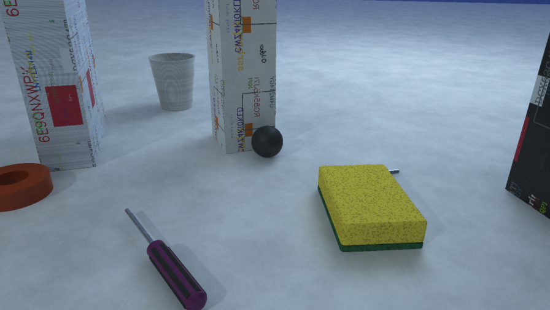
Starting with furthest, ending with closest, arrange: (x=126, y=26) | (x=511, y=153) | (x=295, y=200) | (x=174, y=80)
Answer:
(x=126, y=26) → (x=174, y=80) → (x=511, y=153) → (x=295, y=200)

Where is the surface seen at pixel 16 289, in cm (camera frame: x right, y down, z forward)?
(-18.9, 9.8, 29.1)

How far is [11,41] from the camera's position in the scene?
397 mm

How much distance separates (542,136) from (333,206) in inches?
8.48

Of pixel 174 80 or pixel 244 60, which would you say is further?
pixel 174 80

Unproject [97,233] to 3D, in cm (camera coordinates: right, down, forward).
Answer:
(-15.8, 7.0, 35.4)

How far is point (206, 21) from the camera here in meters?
0.501

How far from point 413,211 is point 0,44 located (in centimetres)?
137.8

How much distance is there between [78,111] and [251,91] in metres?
0.197

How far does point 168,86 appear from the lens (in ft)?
2.097

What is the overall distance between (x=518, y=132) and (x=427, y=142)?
15.5cm

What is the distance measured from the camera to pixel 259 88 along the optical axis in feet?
1.611

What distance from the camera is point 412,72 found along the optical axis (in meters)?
0.944

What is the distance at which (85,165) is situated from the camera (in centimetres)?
46.8

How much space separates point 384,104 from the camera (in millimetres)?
708

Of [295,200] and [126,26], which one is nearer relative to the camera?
[295,200]

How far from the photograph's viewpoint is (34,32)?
40.0cm

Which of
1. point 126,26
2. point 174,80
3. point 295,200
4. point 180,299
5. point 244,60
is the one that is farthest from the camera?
point 126,26

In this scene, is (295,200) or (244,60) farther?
(244,60)

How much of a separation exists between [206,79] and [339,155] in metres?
0.455

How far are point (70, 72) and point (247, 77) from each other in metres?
0.192

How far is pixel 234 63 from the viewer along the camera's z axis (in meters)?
0.467

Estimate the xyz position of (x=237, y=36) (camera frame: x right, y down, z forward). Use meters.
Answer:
(-0.043, -0.135, 0.455)
